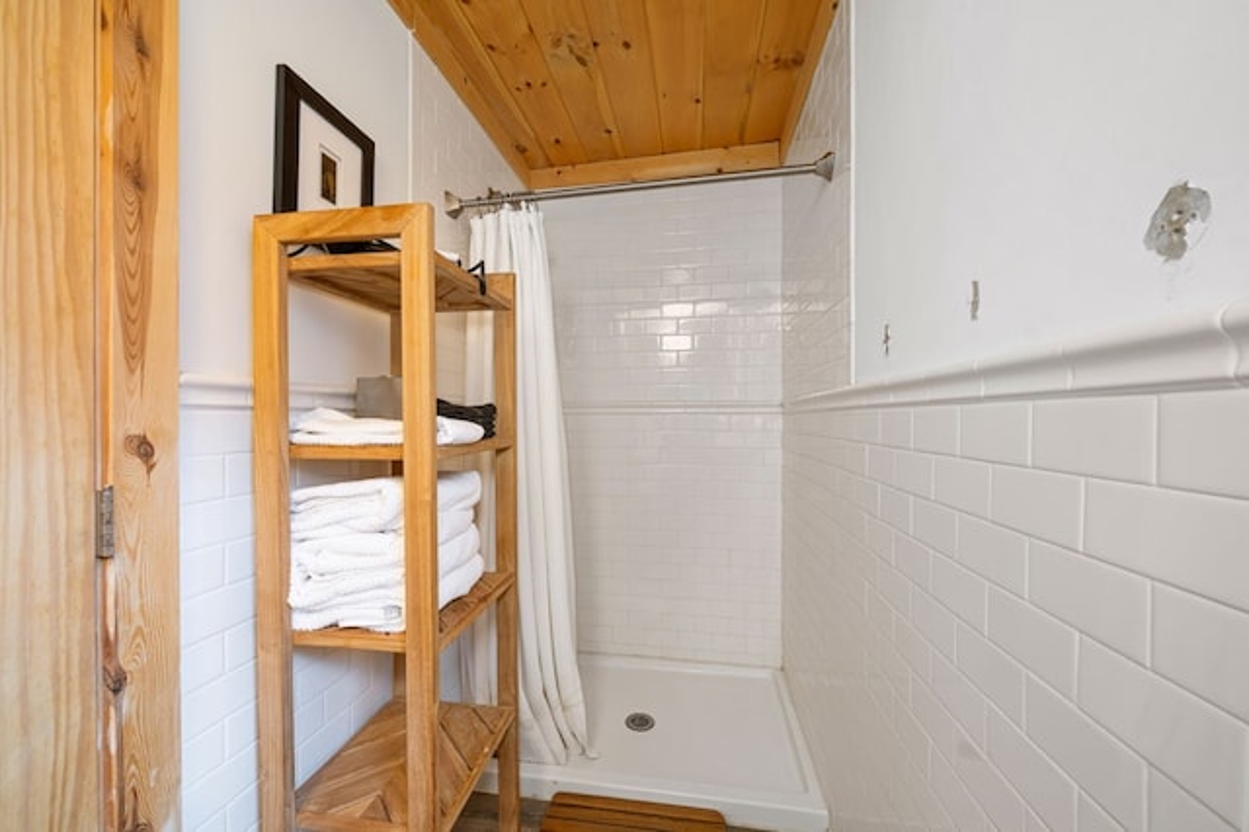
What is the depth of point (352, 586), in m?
0.811
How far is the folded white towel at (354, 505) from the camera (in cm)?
82.0
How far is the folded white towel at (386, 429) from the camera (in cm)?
82.2
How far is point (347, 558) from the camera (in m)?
0.814
